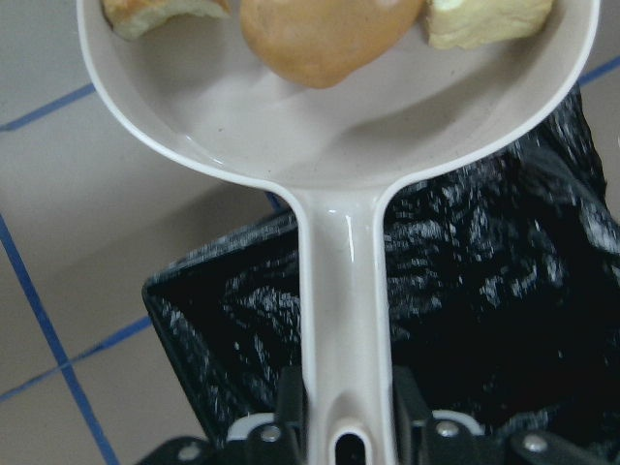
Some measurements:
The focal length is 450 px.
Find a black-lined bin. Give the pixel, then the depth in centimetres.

x=484, y=292, 33.9 centimeters

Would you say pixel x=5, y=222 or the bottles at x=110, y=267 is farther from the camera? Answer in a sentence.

I can't spot any bottles.

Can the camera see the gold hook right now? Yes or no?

no

